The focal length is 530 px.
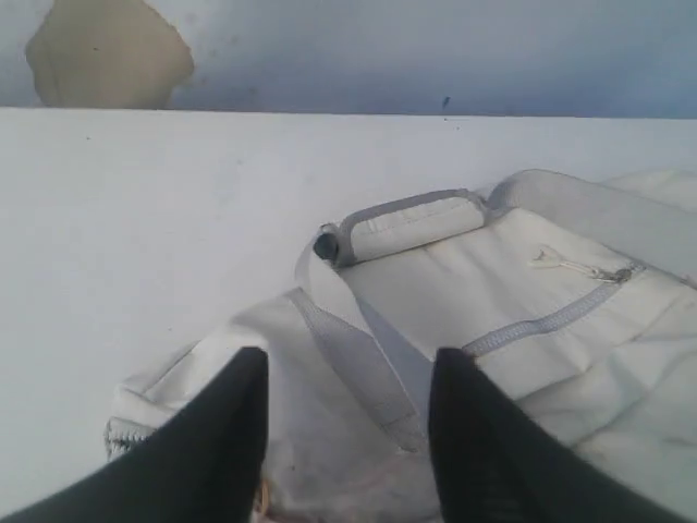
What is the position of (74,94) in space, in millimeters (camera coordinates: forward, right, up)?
(421, -212, 112)

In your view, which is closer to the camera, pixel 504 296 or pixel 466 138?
pixel 504 296

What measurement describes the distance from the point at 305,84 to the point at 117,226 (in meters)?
0.196

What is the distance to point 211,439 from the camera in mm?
78

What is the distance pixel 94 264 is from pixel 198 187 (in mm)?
97

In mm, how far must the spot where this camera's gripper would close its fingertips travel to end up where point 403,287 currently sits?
257

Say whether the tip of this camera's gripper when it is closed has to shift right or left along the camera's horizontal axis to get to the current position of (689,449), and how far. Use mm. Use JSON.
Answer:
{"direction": "right", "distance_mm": 190}

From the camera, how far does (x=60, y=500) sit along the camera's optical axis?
0.203 ft

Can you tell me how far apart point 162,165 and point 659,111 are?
0.543 m

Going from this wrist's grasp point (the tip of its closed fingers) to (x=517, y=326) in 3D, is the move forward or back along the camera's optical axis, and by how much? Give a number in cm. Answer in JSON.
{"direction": "forward", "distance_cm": 23.8}

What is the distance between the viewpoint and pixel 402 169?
493mm

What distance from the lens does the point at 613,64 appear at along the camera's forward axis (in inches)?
20.61

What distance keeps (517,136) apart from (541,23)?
0.120 meters

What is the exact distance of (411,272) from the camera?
15.05 inches

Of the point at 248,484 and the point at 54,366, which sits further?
the point at 54,366

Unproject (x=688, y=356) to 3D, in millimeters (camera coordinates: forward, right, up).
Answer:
(334, 211, -73)

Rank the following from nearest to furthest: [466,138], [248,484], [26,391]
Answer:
[248,484] → [26,391] → [466,138]

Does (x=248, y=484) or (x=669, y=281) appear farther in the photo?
(x=669, y=281)

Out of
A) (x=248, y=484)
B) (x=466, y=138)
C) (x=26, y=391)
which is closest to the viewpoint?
(x=248, y=484)

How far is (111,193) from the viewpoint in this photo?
0.408 meters

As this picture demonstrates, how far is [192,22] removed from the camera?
385 mm

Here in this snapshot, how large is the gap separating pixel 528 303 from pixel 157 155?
307mm

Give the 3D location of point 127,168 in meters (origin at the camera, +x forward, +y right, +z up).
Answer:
(0.421, -0.171, 0.054)

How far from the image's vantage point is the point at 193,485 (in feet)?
0.218

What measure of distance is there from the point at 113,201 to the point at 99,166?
1.32 inches

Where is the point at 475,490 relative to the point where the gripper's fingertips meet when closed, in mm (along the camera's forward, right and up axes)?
(-32, 19, -9)

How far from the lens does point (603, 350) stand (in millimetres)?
339
